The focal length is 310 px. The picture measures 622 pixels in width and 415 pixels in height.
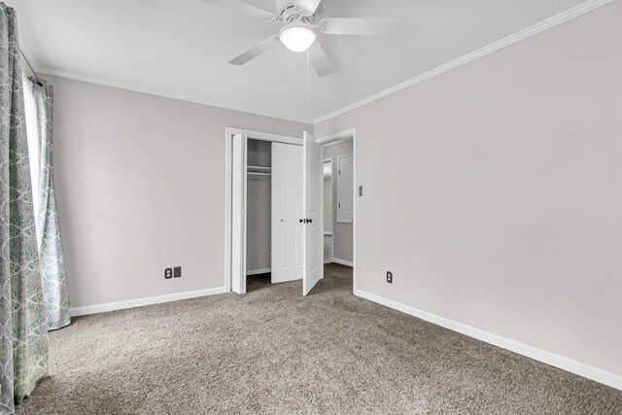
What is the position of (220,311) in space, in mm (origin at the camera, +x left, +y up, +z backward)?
(948, -1085, -3230)

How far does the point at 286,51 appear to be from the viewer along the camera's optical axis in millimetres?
2582

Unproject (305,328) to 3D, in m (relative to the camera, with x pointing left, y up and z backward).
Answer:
(0.05, -1.08, -2.76)

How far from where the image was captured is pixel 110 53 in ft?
8.64

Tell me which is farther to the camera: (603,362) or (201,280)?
(201,280)

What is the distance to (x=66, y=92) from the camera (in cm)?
305

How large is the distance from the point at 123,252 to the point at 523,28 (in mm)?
4118

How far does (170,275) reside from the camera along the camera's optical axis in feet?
11.7

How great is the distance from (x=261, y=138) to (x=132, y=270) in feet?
7.40

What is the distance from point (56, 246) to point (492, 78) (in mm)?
4051

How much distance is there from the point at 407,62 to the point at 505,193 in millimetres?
1414

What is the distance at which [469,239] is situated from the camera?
267 centimetres

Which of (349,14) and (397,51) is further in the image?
(397,51)

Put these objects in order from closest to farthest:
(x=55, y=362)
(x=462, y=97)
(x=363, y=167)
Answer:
(x=55, y=362)
(x=462, y=97)
(x=363, y=167)

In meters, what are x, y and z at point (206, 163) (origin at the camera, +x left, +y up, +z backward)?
(1.29, 0.54, -3.82)

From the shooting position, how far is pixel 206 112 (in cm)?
383

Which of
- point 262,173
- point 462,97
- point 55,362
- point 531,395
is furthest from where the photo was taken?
point 262,173

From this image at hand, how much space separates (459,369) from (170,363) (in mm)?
1977

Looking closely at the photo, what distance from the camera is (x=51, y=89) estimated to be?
2.87m

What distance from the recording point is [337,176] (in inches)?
237

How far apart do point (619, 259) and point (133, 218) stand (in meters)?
4.09

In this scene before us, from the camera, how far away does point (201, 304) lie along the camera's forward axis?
3.45 metres

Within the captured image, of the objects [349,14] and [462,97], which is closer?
[349,14]
